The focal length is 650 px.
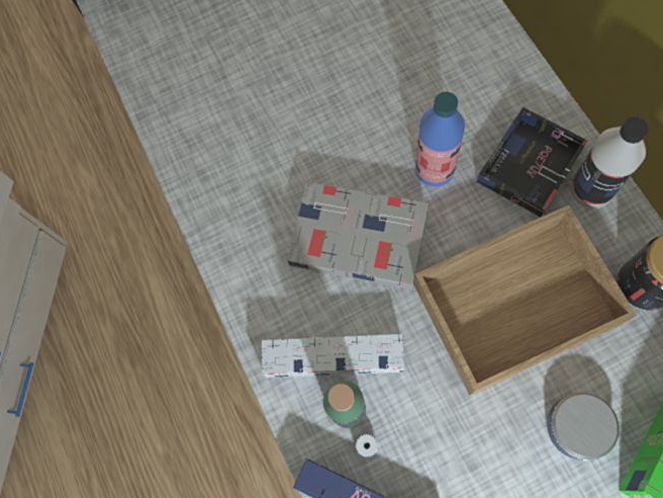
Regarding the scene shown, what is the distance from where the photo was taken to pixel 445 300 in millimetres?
923

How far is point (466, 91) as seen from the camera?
1.04m

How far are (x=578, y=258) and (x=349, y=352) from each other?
358 millimetres

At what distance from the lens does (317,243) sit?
940mm

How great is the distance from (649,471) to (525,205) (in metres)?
0.39

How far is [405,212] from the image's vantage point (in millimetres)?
945

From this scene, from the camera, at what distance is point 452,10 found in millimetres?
1090

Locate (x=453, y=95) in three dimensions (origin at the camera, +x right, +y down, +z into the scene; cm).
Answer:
(15.4, -19.3, 82.4)

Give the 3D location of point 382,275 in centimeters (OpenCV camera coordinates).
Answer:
(7.2, 3.8, 91.6)

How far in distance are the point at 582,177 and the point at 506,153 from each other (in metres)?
0.13

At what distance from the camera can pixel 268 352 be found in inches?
34.76

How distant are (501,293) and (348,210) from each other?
9.88 inches

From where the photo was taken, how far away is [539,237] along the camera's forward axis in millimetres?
944

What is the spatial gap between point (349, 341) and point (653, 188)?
747 mm

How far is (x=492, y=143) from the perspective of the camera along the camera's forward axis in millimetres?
1003

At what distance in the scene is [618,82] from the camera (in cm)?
121.0

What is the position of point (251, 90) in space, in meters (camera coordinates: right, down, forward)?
(-0.131, -0.257, 1.068)

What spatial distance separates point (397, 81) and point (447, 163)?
0.685 feet
